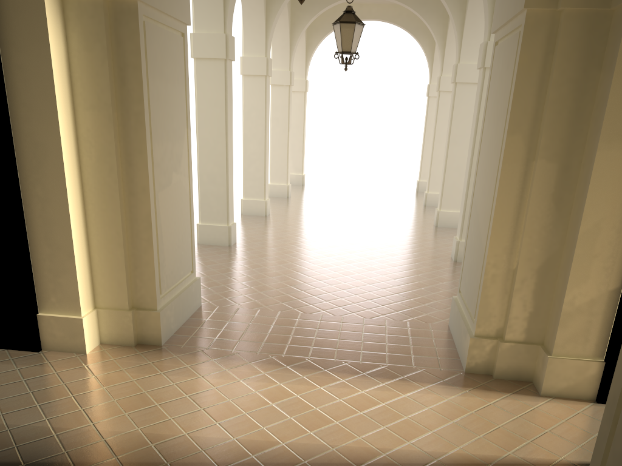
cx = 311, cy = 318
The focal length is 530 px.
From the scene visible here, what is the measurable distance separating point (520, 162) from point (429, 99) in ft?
54.9

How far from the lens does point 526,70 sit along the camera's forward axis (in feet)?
16.0

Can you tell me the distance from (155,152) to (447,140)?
385 inches

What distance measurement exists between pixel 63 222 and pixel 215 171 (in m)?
5.59

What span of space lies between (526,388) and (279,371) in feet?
8.68

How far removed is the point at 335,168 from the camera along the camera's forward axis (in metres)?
30.3

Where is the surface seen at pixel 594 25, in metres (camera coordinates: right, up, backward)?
(2.46, 2.54, -4.62)

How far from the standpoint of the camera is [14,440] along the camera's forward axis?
4372 mm

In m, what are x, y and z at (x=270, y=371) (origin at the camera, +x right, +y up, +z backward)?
(-0.44, -0.58, -5.76)

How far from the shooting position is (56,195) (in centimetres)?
542

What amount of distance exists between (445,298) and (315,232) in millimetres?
5287

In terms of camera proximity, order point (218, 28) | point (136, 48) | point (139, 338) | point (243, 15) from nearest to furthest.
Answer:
point (136, 48) → point (139, 338) → point (218, 28) → point (243, 15)

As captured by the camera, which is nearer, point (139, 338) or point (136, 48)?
point (136, 48)

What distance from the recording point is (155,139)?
5.75m

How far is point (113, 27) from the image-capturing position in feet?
17.0

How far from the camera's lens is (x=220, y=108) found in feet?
33.8

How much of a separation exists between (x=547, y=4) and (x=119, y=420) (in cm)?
526

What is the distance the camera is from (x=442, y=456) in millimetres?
4411

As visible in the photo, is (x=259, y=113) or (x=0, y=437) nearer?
(x=0, y=437)

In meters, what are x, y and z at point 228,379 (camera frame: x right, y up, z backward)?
(-0.86, -0.64, -5.54)

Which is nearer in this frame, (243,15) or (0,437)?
(0,437)

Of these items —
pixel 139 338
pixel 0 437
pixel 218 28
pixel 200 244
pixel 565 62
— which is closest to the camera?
pixel 0 437

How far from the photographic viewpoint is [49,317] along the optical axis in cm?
586
